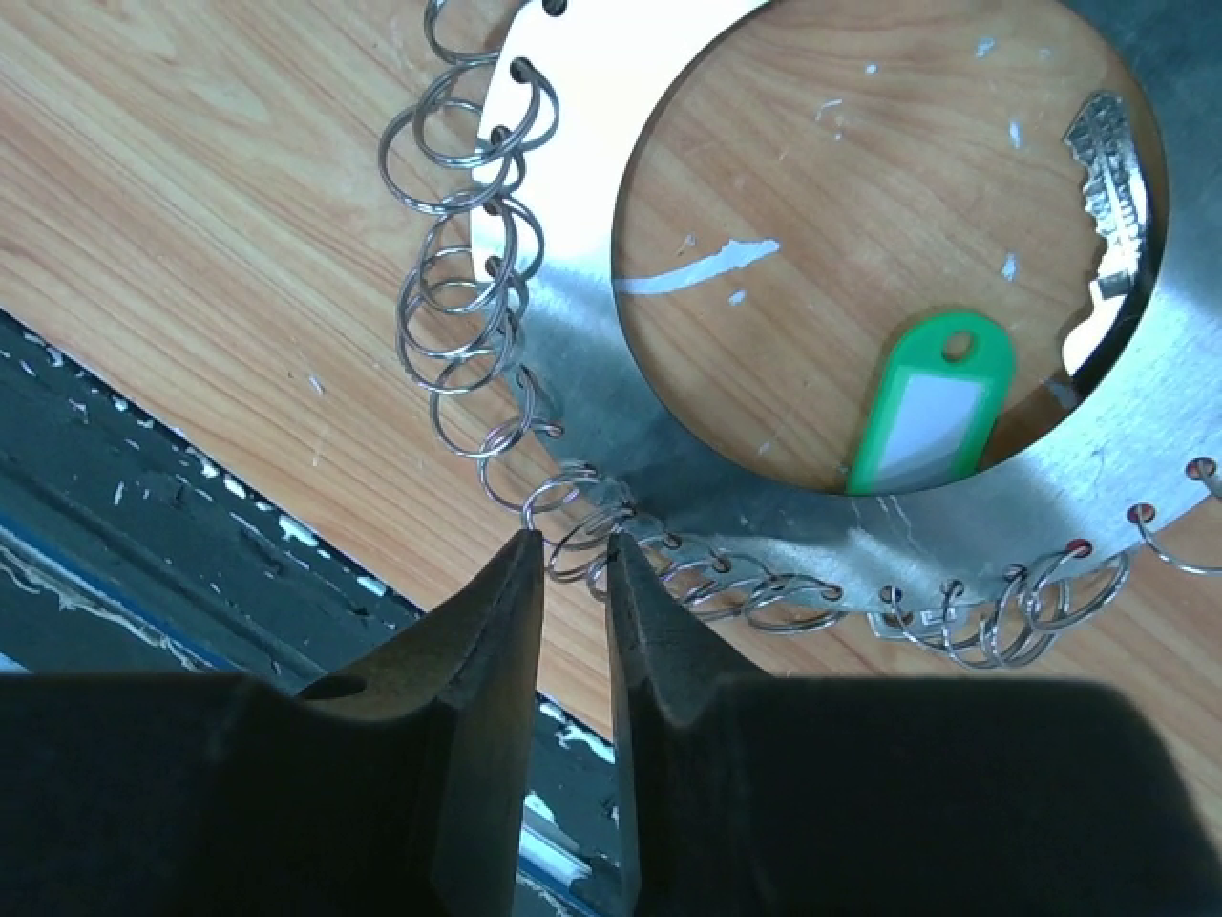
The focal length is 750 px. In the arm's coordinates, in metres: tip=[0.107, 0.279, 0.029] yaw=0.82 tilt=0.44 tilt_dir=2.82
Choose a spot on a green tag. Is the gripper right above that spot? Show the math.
Green tag: pixel (948, 377)
Going straight down, the gripper lands at: (591, 508)
Offset right in the picture: about 0.066 m
Offset up in the picture: about 0.036 m
Picture right, in the arm's axes = (cos(yaw), sin(yaw)) = (cos(0.82), sin(0.82)) = (0.682, 0.731)
Picture up, in the arm's axes = (-sin(yaw), cos(yaw)) = (-0.731, 0.682)
Move = offset right * picture right + offset up * picture up = 0.066 * (0.682, 0.731) + 0.036 * (-0.731, 0.682) = (0.019, 0.073) m
New position = tip + move = (0.107, 0.279) + (0.019, 0.073) = (0.126, 0.352) m
Length of the move = sqrt(0.019^2 + 0.073^2) = 0.075 m
Lined up (within 0.02 m)? 0.075 >= 0.02, so no
